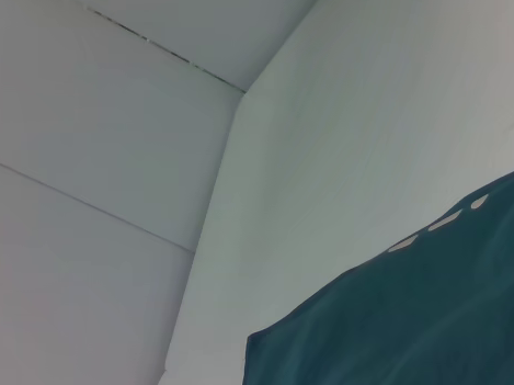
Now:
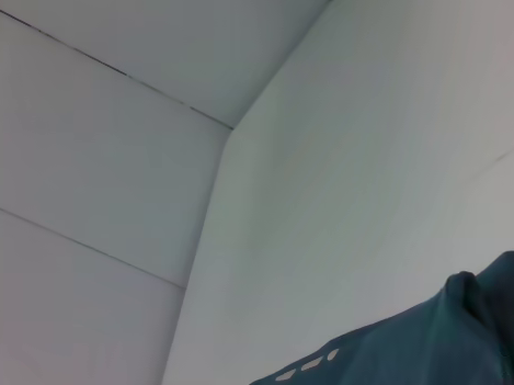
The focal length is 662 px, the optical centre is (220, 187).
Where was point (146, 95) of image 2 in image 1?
[157, 56]
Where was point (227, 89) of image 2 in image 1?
[240, 51]
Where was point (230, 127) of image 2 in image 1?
[242, 91]
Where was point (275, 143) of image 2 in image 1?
[289, 105]
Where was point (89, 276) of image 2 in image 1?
[97, 238]
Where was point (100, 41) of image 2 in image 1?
out of view
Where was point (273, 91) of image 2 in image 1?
[287, 53]
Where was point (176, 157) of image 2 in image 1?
[187, 120]
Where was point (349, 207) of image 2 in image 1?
[366, 168]
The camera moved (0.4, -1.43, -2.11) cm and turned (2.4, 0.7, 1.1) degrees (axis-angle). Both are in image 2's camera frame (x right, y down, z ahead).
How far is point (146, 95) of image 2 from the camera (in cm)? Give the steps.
Same point in image 1: (157, 56)
Lens distortion: small
Without the rotation = (157, 56) rotated by (-2.4, -0.7, -1.1) degrees = (147, 86)
Shift in y = 86 − 95 = -9 px, too small to triangulate
Depth by eye ≈ 130.5 cm
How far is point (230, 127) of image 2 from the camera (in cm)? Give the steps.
Same point in image 1: (242, 91)
Lens distortion: small
Without the rotation = (242, 91) rotated by (-2.4, -0.7, -1.1) degrees = (232, 119)
Shift in y = 119 − 127 = -8 px, too small to triangulate
Depth by eye ≈ 135.5 cm
